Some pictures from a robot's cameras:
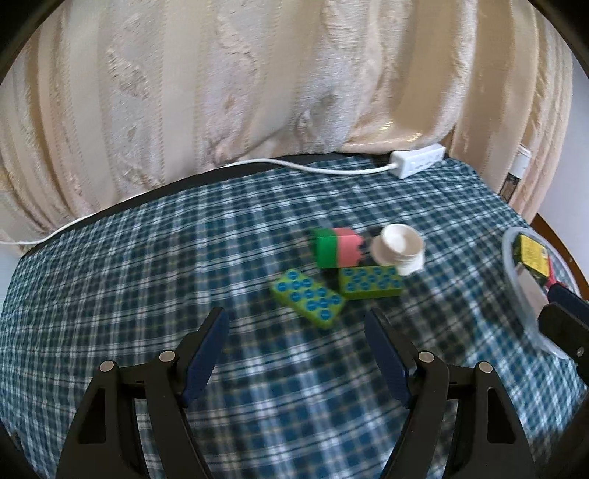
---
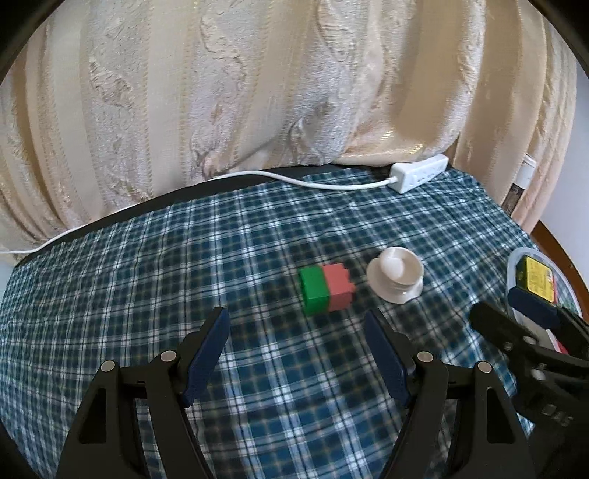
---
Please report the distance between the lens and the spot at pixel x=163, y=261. I'd say 243 millimetres.
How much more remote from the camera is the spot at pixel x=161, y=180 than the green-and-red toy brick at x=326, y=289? About 138 millimetres.
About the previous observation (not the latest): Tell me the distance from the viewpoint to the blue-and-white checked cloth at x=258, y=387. Close to 151 millimetres.
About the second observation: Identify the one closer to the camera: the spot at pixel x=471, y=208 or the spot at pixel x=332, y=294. The nearer one is the spot at pixel x=332, y=294.
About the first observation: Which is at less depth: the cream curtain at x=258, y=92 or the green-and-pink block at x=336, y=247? It looks like the green-and-pink block is nearer.
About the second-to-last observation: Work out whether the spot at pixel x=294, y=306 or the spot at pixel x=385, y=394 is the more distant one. Farther: the spot at pixel x=294, y=306
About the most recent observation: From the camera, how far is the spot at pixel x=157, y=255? I'd estimate 250 millimetres.
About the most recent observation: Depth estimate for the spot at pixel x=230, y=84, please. 244 millimetres.
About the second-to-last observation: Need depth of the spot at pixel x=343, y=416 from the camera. 133 millimetres, roughly.
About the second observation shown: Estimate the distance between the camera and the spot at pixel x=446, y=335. Roughly 175 millimetres.
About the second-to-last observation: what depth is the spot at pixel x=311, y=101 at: Maybe 274 millimetres.
